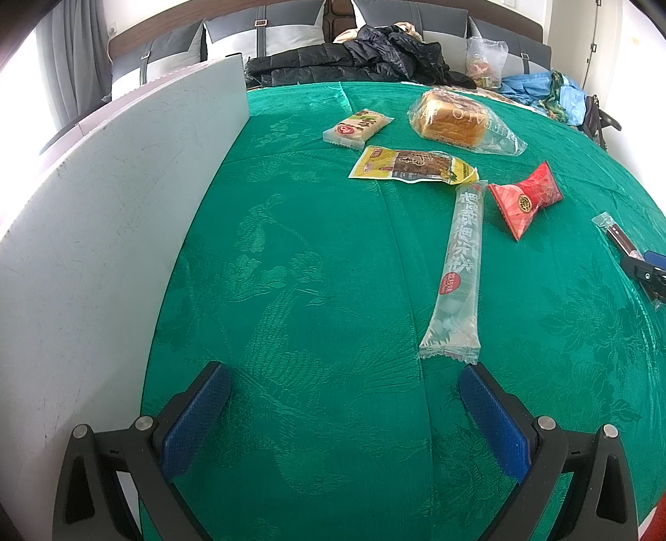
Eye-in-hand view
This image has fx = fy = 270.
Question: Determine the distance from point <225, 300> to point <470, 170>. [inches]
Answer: 8.5 inches

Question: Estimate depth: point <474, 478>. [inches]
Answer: 3.0 inches

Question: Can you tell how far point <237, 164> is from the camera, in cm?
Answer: 23.1 centimeters

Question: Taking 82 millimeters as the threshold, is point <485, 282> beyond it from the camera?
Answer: yes

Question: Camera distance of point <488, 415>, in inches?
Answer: 2.9 inches

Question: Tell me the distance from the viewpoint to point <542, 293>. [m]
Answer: 0.130 meters

